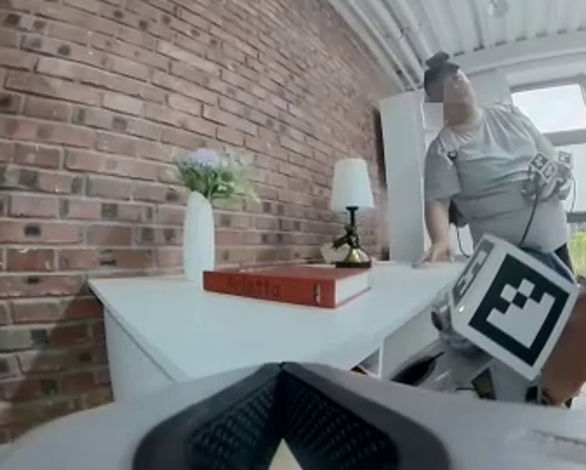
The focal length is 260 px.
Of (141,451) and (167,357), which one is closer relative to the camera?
(141,451)

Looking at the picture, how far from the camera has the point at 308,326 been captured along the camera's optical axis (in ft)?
0.870

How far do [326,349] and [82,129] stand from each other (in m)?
0.721

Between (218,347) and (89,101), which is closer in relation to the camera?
(218,347)

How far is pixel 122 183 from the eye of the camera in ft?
1.960

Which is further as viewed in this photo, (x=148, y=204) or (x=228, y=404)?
(x=148, y=204)

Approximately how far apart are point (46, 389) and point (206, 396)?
2.314ft

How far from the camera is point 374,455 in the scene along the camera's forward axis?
0.202 feet

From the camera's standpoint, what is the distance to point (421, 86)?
102.20 inches

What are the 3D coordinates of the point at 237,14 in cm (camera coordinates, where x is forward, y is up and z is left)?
(90.5, 92.8, 21.5)

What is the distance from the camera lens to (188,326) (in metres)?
0.250

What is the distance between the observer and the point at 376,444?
0.204 feet

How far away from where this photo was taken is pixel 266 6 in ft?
3.444

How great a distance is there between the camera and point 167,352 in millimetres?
181

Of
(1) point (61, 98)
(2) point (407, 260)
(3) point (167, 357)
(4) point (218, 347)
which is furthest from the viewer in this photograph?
(2) point (407, 260)

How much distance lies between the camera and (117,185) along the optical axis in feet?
1.924

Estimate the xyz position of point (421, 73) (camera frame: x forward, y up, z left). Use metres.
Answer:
(2.330, 1.625, -1.325)

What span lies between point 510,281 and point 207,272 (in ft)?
1.401

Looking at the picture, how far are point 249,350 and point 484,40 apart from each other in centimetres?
362.8

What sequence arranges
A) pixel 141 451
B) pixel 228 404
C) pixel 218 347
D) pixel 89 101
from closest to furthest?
pixel 141 451
pixel 228 404
pixel 218 347
pixel 89 101

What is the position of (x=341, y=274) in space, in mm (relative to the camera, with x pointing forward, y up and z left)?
(399, -60, -75)

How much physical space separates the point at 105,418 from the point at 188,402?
2.8 centimetres

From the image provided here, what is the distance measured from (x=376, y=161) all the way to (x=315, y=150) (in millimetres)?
817
